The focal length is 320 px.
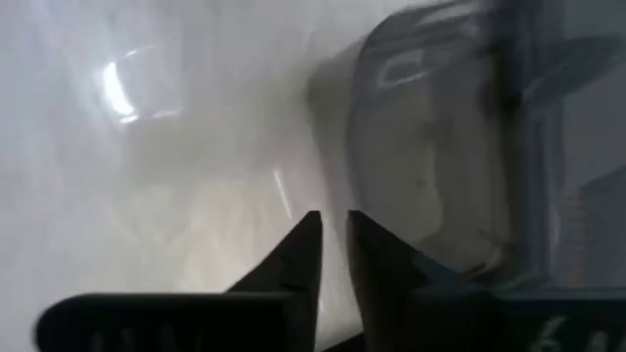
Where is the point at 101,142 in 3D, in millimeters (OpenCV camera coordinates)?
(-106, -17, 158)

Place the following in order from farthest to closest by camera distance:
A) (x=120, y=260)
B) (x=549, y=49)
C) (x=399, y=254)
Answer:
(x=549, y=49)
(x=120, y=260)
(x=399, y=254)

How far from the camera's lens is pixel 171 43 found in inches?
6.18

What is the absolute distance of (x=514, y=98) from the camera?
0.22 metres

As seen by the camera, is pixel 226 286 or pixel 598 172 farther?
pixel 598 172

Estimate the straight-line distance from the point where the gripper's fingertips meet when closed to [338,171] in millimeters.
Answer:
94

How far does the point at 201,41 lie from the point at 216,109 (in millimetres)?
34

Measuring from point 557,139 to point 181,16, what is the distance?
26.6 cm

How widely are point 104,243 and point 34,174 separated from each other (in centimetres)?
4.7

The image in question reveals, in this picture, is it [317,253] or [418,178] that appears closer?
[317,253]

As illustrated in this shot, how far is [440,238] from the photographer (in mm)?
235

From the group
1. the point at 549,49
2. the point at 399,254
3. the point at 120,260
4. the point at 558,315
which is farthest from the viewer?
the point at 549,49

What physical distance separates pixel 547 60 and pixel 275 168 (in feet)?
0.67

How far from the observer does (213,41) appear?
0.532ft

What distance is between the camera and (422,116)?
208 millimetres

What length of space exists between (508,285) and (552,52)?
0.18 meters

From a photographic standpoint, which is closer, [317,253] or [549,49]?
[317,253]

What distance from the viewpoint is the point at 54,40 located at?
143 mm

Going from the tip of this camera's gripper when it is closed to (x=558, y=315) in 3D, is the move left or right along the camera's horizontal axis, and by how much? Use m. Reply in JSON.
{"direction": "right", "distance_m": 0.017}

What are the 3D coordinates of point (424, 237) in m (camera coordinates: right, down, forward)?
(0.083, 0.044, 0.231)

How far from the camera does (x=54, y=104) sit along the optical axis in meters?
0.15

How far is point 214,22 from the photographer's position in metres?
0.16

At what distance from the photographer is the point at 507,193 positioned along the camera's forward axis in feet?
0.78

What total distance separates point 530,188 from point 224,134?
0.744ft

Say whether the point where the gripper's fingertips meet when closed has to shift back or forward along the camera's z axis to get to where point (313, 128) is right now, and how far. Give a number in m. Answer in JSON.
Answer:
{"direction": "forward", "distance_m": 0.080}

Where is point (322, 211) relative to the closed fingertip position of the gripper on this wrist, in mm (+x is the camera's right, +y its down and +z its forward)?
(-4, 4, 95)

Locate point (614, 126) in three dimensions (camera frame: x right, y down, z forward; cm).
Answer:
(23.7, -3.9, 24.6)
